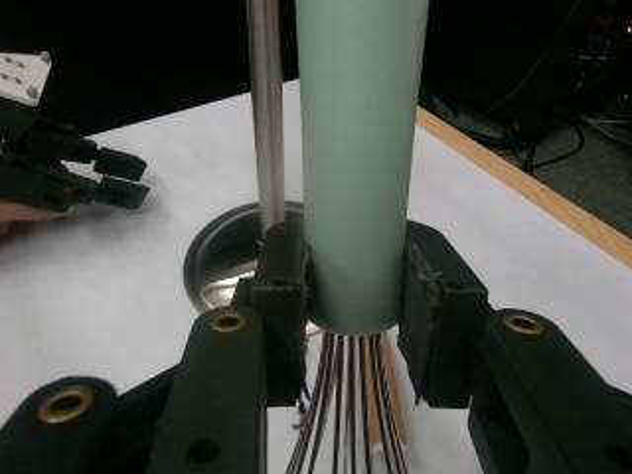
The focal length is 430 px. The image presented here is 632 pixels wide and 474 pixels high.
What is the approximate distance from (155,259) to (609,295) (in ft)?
1.195

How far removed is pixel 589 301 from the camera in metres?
0.336

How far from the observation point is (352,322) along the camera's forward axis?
0.305ft

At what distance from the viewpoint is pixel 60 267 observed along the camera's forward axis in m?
0.341

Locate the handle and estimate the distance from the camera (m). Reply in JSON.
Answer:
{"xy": [360, 149], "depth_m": 0.080}

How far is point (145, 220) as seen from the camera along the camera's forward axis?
381mm

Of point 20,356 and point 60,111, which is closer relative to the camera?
point 20,356

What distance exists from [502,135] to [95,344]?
162.0 cm

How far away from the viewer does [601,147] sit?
1623 millimetres

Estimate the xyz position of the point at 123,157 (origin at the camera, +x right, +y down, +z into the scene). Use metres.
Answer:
(-0.168, -0.070, 0.369)

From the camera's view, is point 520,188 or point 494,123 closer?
point 520,188

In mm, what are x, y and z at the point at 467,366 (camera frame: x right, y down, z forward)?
(27, 23, 77)

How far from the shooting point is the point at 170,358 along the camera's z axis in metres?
0.289

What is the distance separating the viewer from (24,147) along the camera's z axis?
0.310m

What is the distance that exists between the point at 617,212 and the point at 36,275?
1574mm

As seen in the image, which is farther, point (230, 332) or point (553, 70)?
point (553, 70)

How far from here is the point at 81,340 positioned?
0.972 feet

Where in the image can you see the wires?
(348, 405)

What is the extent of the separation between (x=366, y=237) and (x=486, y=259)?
30.8 cm
